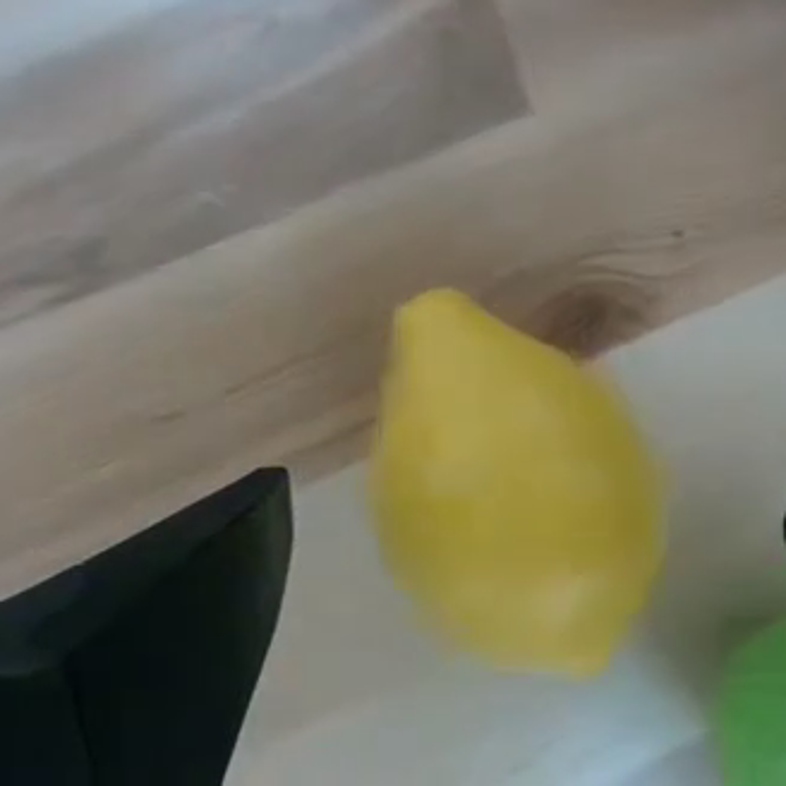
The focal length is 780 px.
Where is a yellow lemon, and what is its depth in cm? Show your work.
Location: (514, 511)
Edge pixels: (491, 666), (544, 346)
Apparent size = sqrt((544 - 491)^2 + (666 - 346)^2) = 324 px
Actual size: about 4.6 cm
Distance from the camera = focal length * actual size / apparent size = 780 * 4.6 / 324 = 11.1 cm
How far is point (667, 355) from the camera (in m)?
0.143
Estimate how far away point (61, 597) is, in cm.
6.8
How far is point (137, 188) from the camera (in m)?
0.120
